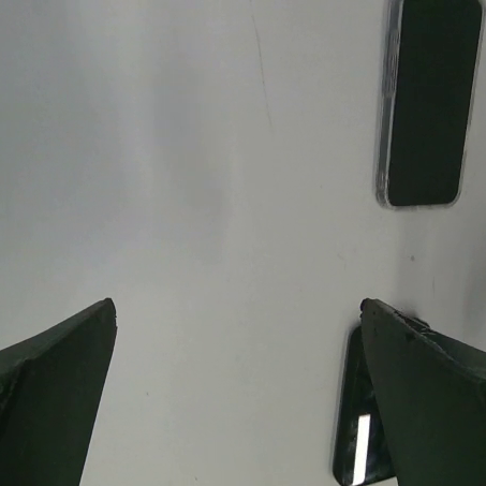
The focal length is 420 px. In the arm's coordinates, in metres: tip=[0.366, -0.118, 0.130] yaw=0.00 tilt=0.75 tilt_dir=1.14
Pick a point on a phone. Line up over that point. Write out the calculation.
Phone: at (432, 34)
Where the gripper would land: (168, 251)
Gap right in the image ~ 0.183 m
Gap up in the image ~ 0.137 m
Image right, in the arm's axes = (cos(yaw), sin(yaw)) = (cos(0.00), sin(0.00)) = (1.000, 0.000)
Image up, in the arm's axes = (-sin(yaw), cos(yaw)) = (0.000, 1.000)
Move = gap right * image right + gap up * image up = 0.183 * (1.000, 0.000) + 0.137 * (0.000, 1.000) = (0.183, 0.137) m
New position = tip + move = (0.366, -0.118) + (0.183, 0.137) = (0.549, 0.019) m
Length of the move = sqrt(0.183**2 + 0.137**2) = 0.229 m
Lined up before the move (within 0.02 m)? 0.229 >= 0.02, so no
